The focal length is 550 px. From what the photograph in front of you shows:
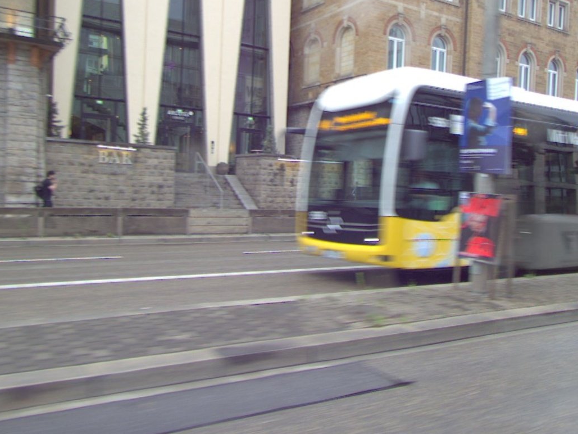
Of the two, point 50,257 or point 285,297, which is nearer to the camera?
point 285,297

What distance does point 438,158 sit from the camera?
8.70 m

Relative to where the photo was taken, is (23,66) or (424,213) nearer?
(424,213)

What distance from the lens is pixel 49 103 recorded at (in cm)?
1974

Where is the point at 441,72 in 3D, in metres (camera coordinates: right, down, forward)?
(2.52, -2.29, 9.12)

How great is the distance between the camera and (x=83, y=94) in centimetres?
2374

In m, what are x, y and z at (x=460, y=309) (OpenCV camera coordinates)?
(1.96, 1.01, 6.43)

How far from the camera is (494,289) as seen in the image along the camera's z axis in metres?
7.57

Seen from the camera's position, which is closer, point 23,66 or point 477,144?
point 477,144

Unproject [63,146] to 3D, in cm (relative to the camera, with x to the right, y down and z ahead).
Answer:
(-788, -238, 1909)

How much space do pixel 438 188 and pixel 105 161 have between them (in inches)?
562

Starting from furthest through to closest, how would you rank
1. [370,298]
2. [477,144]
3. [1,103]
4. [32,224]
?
[1,103] > [32,224] > [477,144] > [370,298]

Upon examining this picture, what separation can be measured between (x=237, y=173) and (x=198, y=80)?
5275 mm

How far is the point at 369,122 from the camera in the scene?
33.0ft

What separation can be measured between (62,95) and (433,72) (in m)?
18.6

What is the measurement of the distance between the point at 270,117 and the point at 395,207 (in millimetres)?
20198

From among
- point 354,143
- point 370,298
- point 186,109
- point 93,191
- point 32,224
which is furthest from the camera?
point 186,109

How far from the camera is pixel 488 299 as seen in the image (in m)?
7.04

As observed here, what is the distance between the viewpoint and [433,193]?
894cm

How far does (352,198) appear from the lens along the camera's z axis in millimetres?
10777

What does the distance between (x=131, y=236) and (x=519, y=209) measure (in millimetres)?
10340

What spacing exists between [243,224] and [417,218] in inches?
392

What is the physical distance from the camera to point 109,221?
15784 mm
